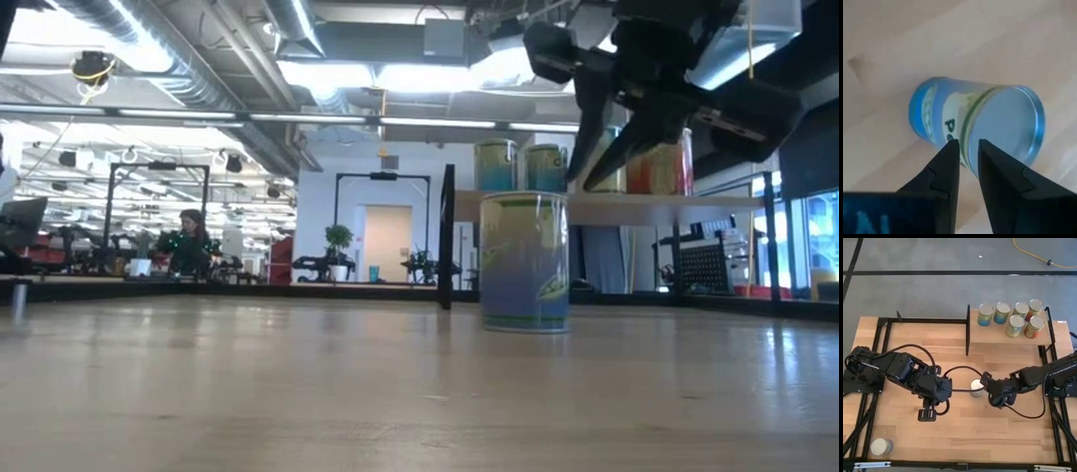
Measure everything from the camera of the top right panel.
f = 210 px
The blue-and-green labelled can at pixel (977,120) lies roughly 1.0 in from the fingertips.
